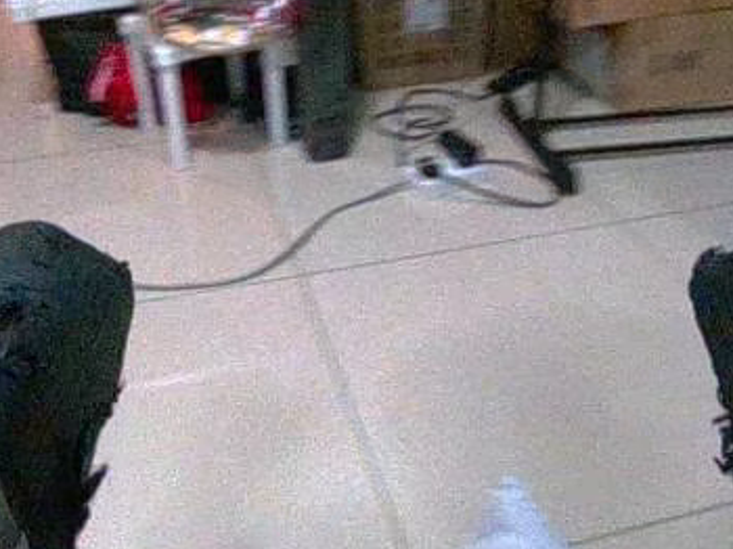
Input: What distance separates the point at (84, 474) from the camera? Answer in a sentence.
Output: The point at (84, 474) appears at a camera distance of 3.2 in.
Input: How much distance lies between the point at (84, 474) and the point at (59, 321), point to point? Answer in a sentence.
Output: In the real scene, the point at (84, 474) and the point at (59, 321) are separated by 0.6 in, point to point.
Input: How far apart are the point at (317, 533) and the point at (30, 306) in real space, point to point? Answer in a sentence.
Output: The Euclidean distance from the point at (317, 533) to the point at (30, 306) measures 35.7 in.
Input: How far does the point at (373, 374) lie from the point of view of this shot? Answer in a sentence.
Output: The image puts the point at (373, 374) at a depth of 44.2 in.
